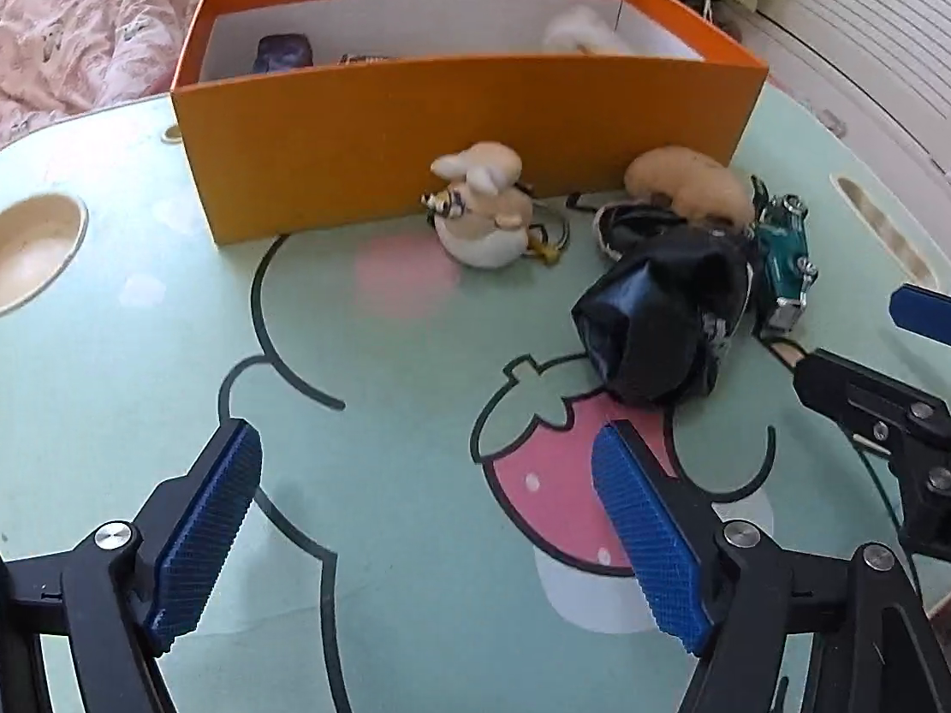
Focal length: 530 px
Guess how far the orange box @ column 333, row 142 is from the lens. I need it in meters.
Somewhere near 0.166 meters.
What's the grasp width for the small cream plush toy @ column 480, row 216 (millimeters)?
Around 31 millimeters, I'd say.
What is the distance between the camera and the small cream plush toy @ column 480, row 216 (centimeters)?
Its depth is about 16.4 centimeters.
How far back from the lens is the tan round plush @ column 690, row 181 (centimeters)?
That's 17.8 centimeters.
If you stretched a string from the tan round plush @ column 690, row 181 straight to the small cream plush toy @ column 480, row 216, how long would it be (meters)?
About 0.086 meters apart.
